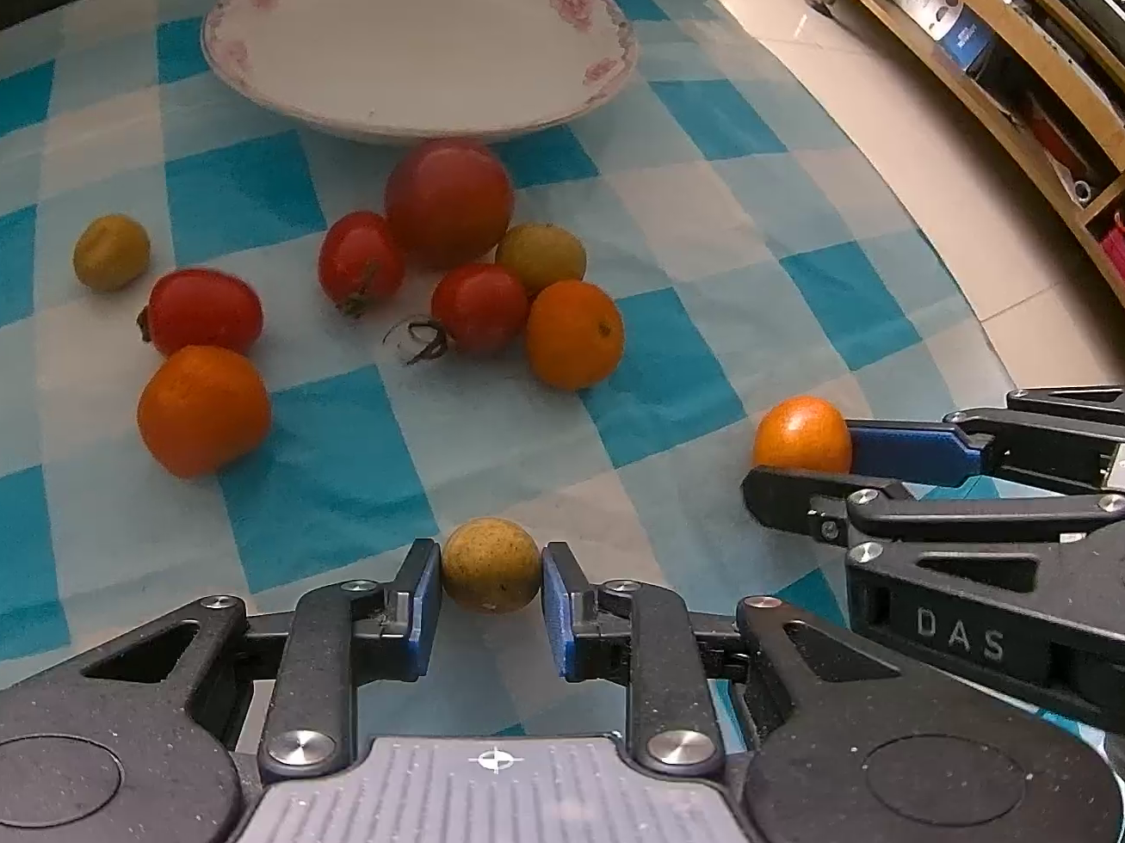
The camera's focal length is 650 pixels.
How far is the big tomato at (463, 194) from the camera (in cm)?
21.0
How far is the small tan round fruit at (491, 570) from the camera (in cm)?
15.2
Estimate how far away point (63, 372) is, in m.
0.174
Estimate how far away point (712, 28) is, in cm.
32.3
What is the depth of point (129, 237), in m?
0.180
